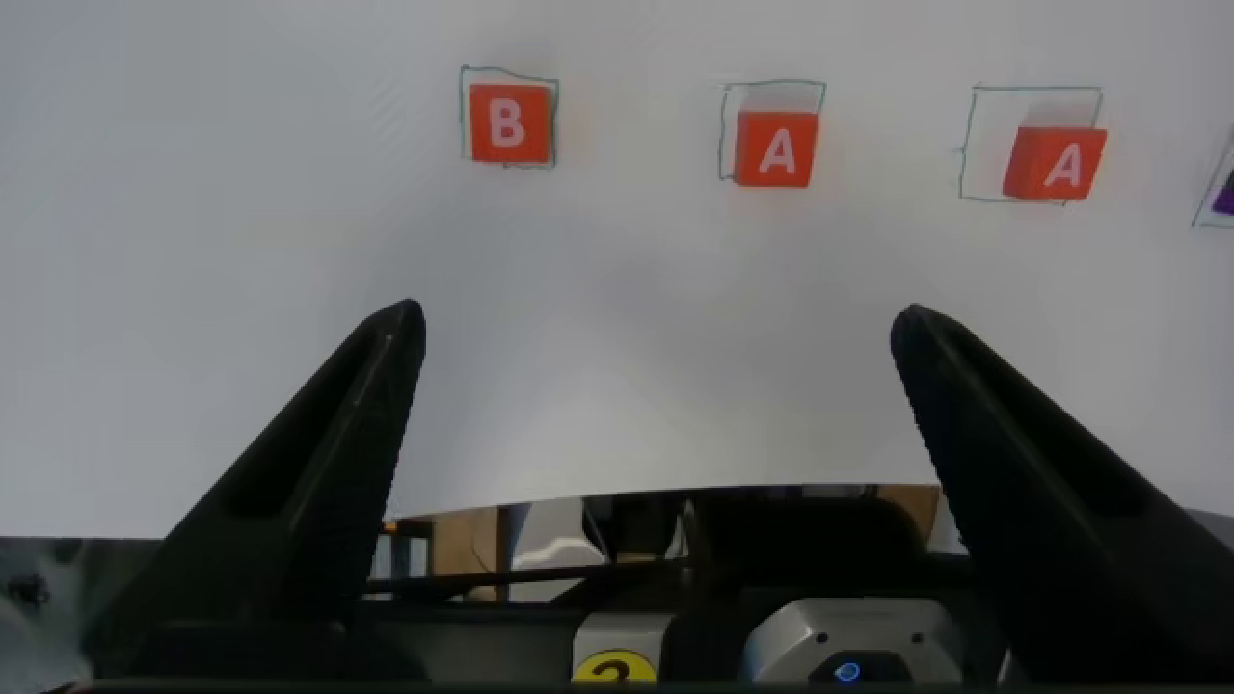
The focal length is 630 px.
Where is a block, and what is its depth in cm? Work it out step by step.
Location: (1055, 153)
Edge pixels: (1054, 128), (1054, 199)
Span in pixels = 199 − 128 = 71 px
Real span ≈ 3.0 cm
Distance = focal length × real span / span in pixels = 630 × 3.0 / 71 = 26.6 cm
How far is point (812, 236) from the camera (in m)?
0.284
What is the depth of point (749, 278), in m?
0.292
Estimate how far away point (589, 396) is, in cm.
31.3
